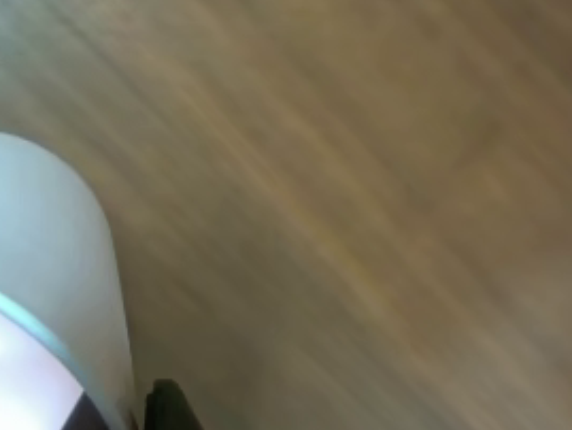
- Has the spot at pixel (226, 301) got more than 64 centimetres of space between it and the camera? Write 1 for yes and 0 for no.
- 0
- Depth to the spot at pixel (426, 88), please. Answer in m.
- 0.300 metres
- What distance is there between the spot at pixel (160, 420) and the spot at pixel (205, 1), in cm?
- 21.6 centimetres
